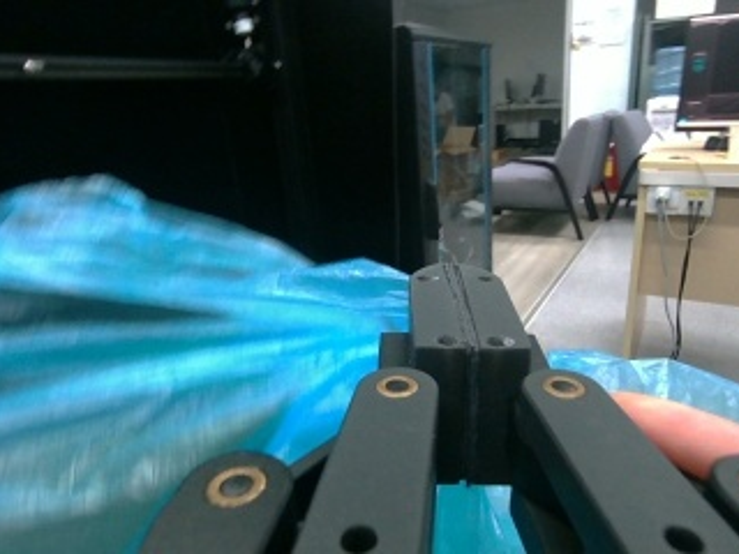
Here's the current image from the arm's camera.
Input: Would the surface at [437, 171] be farther from the viewpoint than the surface at [620, 335]?
a) Yes b) No
Output: b) No
Input: what's the real distance the surface at [620, 335] to the surface at [326, 81]
a) 1.46 metres b) 2.57 metres
Output: a) 1.46 metres
Input: I want the one farther from the camera, the surface at [326, 81] or the surface at [70, 26].
a) the surface at [70, 26] b) the surface at [326, 81]
Output: b) the surface at [326, 81]
Input: Check whether the distance from the camera to the surface at [645, 70] is below 3 metres.
a) No b) Yes
Output: a) No
Input: If I drew a straight line from the surface at [70, 26] to the surface at [289, 107], how long would it be?
a) 0.12 metres b) 0.26 metres c) 0.54 metres d) 0.06 metres
Output: c) 0.54 metres
